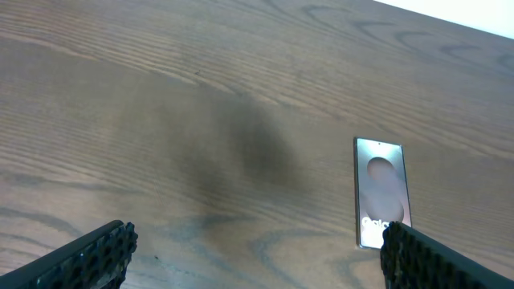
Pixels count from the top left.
**Question:** Determine if the phone at (382, 207) is positioned left of the end effector.
**Answer:** Nope.

**Question:** How far is the phone at (382, 207) beyond where the jaws currently end, along the gripper axis (cm)?
**Answer:** 22.1

